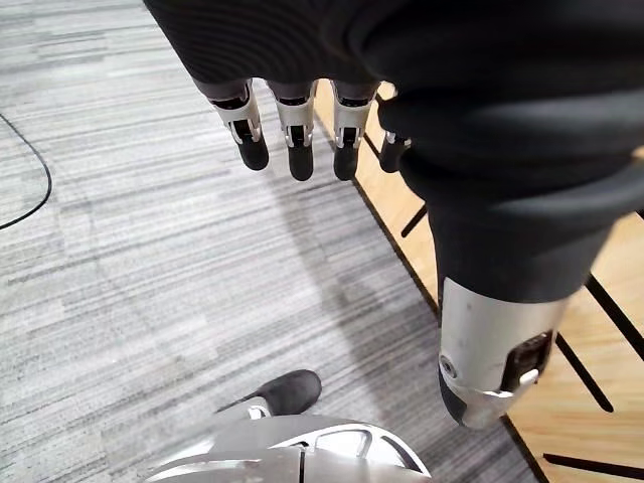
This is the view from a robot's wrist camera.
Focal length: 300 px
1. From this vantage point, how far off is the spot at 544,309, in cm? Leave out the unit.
6.5
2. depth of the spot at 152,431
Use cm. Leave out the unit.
50.1
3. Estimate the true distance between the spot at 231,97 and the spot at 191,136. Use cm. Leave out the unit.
77.1
